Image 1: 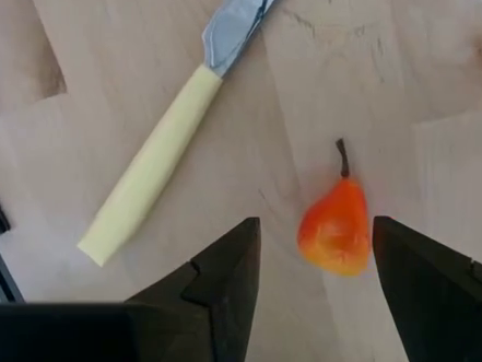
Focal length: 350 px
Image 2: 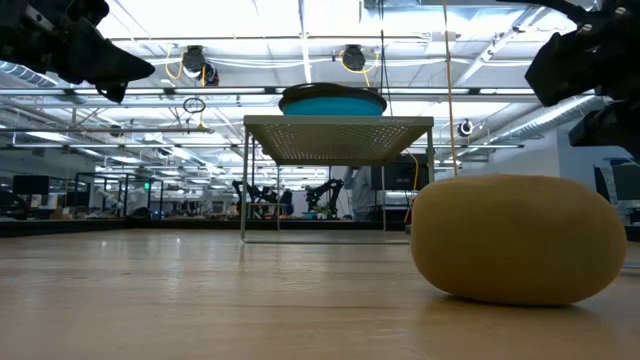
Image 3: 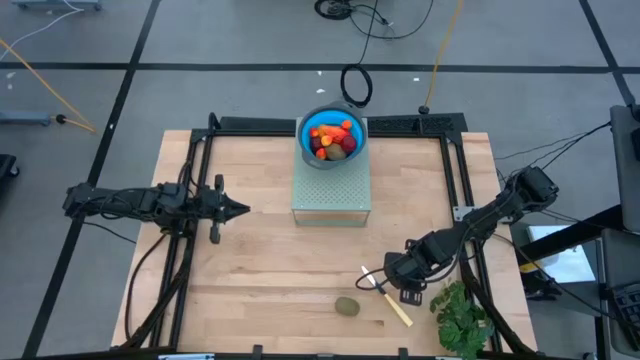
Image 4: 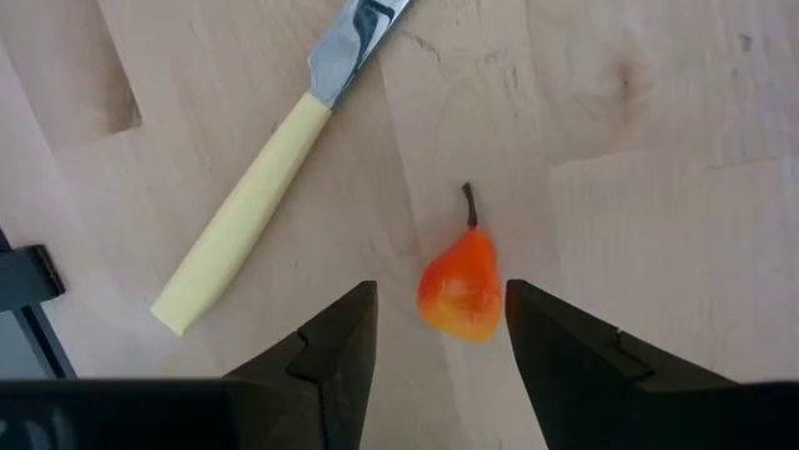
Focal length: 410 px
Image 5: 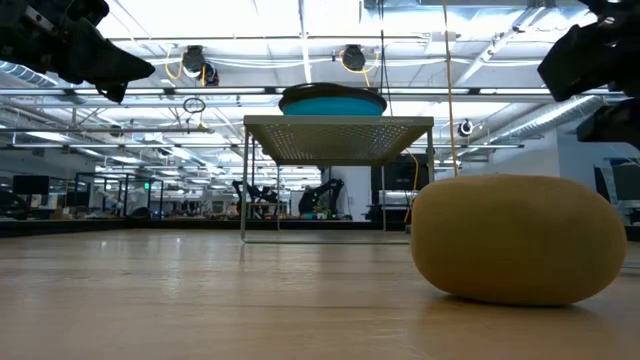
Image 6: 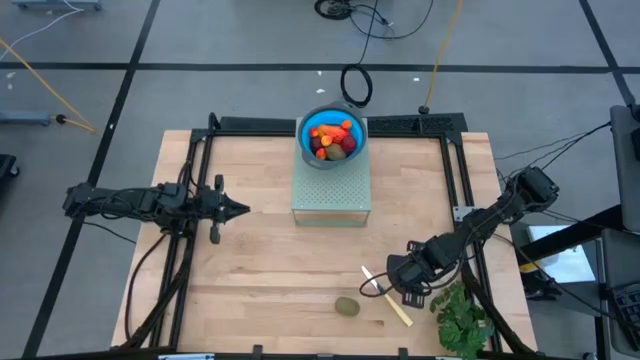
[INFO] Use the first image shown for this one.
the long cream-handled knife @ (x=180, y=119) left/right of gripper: left
